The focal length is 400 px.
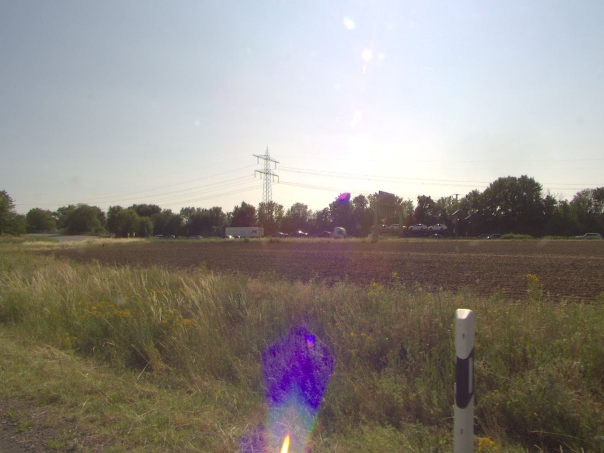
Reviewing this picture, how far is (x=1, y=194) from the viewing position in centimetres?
8132

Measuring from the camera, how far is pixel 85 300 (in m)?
8.34

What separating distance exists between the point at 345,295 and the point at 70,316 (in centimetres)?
500

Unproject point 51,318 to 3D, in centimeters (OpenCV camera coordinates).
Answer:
(-407, 145, 677)

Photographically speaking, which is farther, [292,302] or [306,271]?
[306,271]

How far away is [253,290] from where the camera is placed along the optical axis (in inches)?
317

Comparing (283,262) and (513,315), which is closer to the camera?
(513,315)

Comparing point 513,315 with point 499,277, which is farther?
point 499,277

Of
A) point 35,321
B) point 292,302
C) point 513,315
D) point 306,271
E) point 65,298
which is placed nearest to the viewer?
point 513,315

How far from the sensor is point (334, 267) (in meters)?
14.6

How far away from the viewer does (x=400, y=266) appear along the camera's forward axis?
49.4 ft

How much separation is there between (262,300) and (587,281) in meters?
8.42

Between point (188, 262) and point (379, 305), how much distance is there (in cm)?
1376

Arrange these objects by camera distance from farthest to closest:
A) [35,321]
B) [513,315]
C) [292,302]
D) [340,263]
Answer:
1. [340,263]
2. [35,321]
3. [292,302]
4. [513,315]

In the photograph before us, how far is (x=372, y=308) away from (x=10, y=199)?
95248 millimetres

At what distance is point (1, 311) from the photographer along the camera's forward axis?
941cm

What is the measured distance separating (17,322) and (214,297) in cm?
371

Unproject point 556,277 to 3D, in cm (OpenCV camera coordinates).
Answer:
(716, 138, 1089)

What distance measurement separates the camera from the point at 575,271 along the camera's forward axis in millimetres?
12176

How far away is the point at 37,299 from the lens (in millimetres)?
8102

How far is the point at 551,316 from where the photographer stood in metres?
4.84

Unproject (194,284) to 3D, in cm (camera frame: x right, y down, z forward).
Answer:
(-228, 119, 870)

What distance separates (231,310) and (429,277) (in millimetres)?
6713
